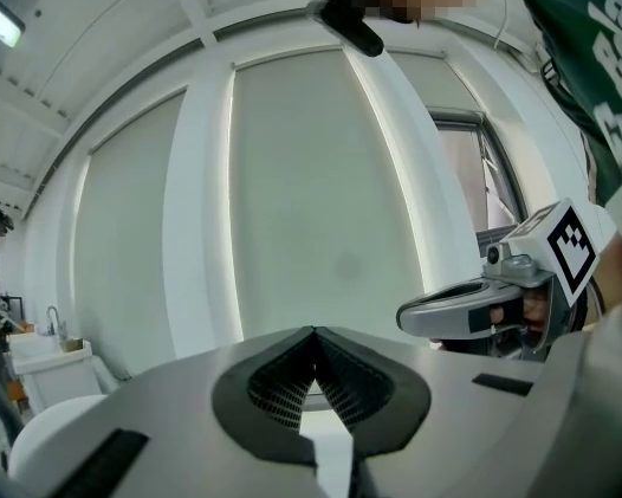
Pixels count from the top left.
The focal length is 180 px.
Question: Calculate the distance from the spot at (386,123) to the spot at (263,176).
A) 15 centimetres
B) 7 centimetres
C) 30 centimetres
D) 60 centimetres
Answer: D) 60 centimetres

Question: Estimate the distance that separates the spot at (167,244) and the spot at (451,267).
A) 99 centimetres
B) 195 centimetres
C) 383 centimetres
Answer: A) 99 centimetres

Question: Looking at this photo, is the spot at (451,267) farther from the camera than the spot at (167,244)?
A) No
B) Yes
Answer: A) No

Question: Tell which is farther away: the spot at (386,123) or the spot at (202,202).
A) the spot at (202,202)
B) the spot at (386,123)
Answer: B) the spot at (386,123)

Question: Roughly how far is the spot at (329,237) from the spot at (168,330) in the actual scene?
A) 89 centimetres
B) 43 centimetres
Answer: A) 89 centimetres

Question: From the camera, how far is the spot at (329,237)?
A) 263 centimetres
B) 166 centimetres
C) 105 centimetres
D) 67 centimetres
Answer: D) 67 centimetres

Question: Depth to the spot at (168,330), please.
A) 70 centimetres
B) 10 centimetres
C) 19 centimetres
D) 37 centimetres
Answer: A) 70 centimetres

